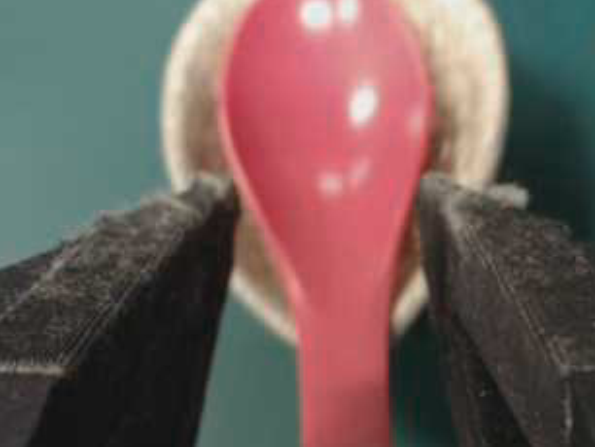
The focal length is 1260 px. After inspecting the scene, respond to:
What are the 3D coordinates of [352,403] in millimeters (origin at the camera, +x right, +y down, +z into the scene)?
(8, 25, 174)

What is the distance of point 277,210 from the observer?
0.205 meters

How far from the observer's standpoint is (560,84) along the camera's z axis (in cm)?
25.2

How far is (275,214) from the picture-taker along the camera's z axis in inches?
8.05

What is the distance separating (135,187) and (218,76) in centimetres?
3.5

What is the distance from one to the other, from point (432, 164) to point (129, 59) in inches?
3.15

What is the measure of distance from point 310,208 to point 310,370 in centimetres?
3.5

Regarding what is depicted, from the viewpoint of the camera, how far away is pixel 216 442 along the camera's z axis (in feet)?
0.726

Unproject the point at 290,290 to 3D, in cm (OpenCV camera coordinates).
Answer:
(-0.1, 1.0, 19.2)

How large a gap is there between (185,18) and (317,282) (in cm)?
10.6

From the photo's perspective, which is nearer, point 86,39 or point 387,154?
point 387,154

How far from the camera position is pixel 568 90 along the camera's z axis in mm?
251

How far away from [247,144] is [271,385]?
44 mm

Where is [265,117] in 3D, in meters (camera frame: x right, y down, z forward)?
(-0.006, -0.018, 0.219)

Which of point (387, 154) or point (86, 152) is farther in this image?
point (86, 152)

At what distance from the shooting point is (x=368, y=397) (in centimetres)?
17.4

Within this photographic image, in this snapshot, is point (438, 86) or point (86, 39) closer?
point (438, 86)

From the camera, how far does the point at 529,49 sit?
0.258 metres

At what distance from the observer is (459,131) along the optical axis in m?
0.224

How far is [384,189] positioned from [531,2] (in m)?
0.081

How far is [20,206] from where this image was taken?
0.256 metres
